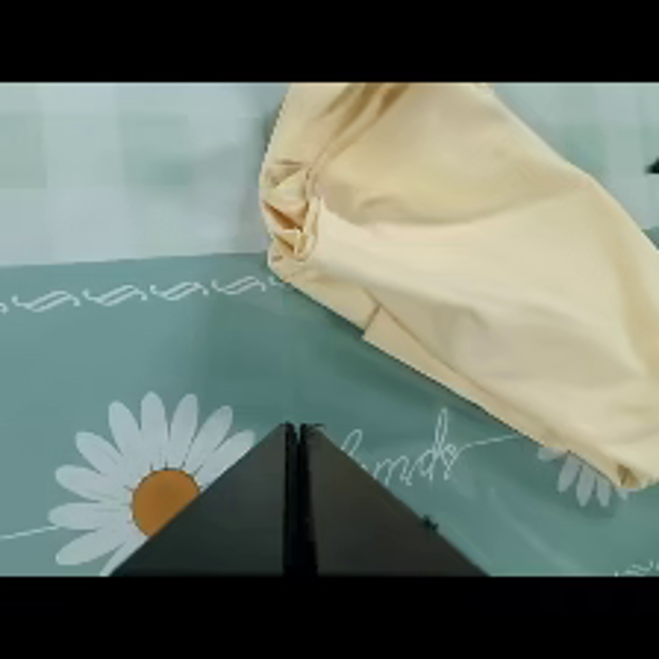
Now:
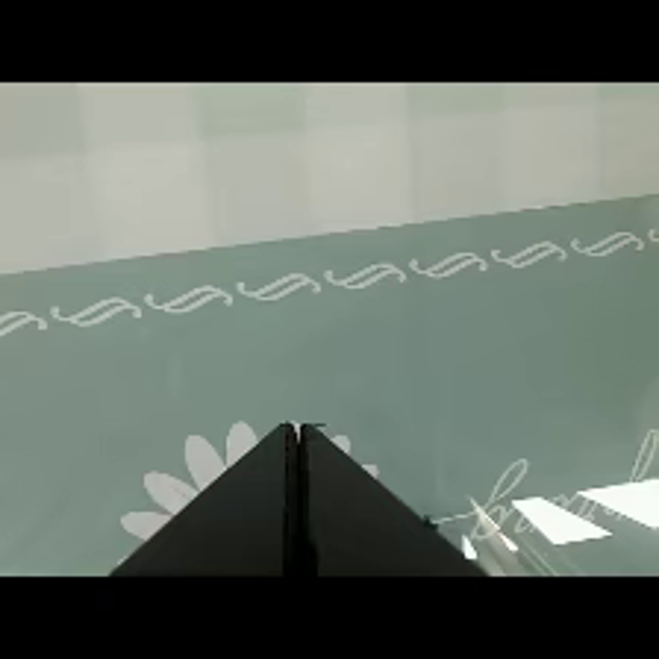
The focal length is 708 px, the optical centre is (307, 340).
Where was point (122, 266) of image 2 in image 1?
[66, 268]
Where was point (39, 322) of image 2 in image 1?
[1, 306]
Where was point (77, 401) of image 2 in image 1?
[26, 370]
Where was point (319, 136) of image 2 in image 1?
[206, 189]
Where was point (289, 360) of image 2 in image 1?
[188, 344]
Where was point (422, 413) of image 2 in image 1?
[286, 389]
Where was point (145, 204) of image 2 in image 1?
[86, 225]
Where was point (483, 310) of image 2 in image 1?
[323, 314]
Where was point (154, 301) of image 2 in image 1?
[90, 294]
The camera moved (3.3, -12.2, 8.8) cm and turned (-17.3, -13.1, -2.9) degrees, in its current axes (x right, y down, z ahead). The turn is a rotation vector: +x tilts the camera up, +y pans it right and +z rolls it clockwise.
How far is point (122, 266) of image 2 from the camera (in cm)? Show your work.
In image 1: (66, 268)
Lens distortion: small
Without the rotation = (66, 268) rotated by (17.3, 13.1, 2.9) degrees = (235, 38)
Parallax in y = 38 - 266 = -228 px
Pixels from centre = 38 - 340 = -302 px
Depth = (focal length * move down - pixels from centre * move ahead) / parallax = (708 * (-12.2) - (-302) * 8.8) / (-228) = (-8637.6 - (-2657.6)) / (-228) = -5980 / (-228) = 26.2 cm
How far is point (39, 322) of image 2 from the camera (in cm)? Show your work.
In image 1: (1, 306)
Lens distortion: small
Without the rotation = (1, 306) rotated by (17.3, 13.1, 2.9) degrees = (174, 80)
Parallax in y = 80 - 322 = -242 px
Pixels from centre = 80 - 340 = -260 px
Depth = (focal length * move down - pixels from centre * move ahead) / parallax = (708 * (-12.2) - (-260) * 8.8) / (-242) = (-8637.6 - (-2288)) / (-242) = -6349.6 / (-242) = 26.2 cm
